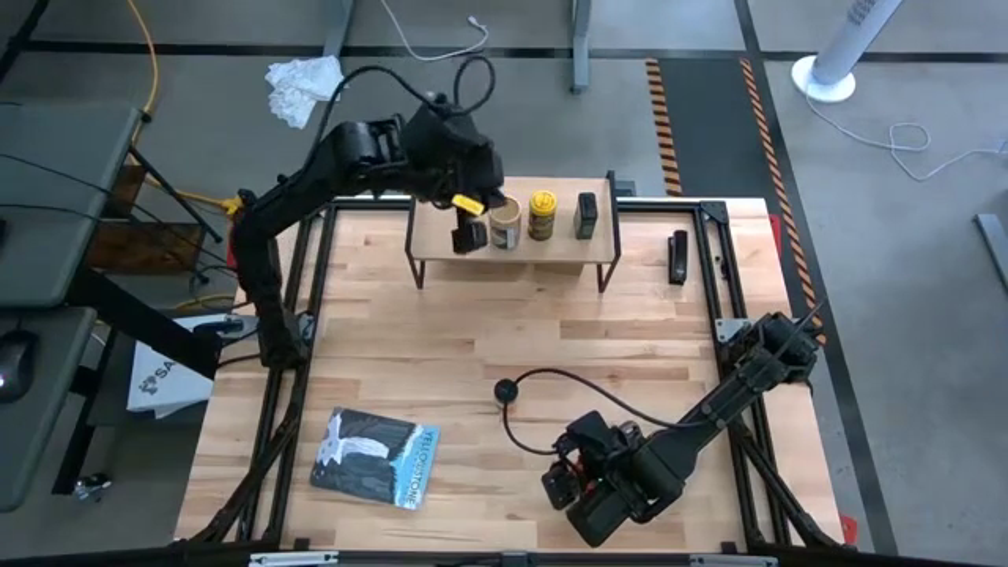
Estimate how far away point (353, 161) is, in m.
0.554
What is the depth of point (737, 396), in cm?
60.6
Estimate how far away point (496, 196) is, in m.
0.762
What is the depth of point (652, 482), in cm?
59.4
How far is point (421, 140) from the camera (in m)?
0.580
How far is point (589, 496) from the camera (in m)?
0.646
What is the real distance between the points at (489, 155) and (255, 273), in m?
0.349
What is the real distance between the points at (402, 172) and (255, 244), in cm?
22.4
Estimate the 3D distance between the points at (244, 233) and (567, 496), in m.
0.569
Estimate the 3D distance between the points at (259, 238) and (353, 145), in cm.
18.6
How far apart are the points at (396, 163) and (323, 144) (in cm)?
9.3
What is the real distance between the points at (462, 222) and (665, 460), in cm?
39.5
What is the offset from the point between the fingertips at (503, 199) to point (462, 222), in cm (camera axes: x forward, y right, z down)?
-8.9, -5.6, 4.7
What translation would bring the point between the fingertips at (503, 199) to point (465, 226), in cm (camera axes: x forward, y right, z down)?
-9.4, -5.1, 5.2
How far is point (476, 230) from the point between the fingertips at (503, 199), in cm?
12.2
